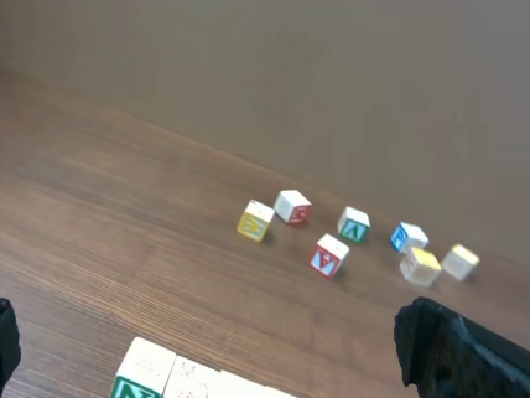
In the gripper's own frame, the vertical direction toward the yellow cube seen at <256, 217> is down.
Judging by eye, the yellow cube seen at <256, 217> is 44.2 cm from the camera.
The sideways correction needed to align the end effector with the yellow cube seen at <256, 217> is 4.5 cm right.
